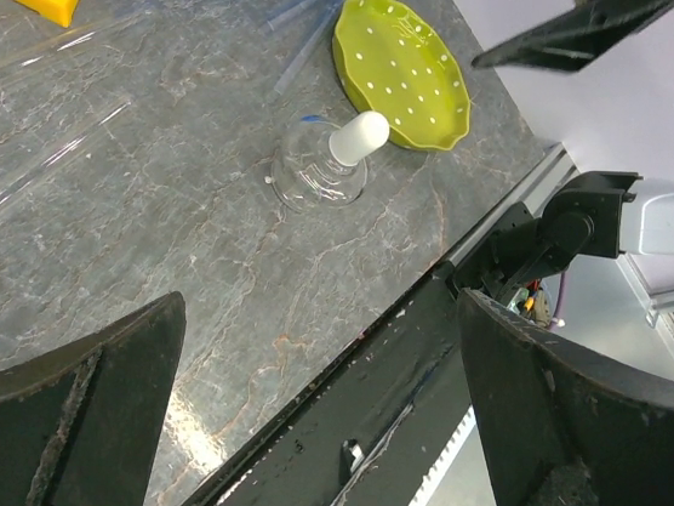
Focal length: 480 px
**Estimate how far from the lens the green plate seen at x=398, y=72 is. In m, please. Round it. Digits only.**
0.53

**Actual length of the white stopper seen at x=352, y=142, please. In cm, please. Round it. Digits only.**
5

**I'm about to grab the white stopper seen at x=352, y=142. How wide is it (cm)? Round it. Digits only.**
3

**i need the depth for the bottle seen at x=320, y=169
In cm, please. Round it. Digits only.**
36

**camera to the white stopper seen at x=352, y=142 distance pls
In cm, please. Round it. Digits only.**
33

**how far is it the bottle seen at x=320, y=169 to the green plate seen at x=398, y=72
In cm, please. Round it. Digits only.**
24

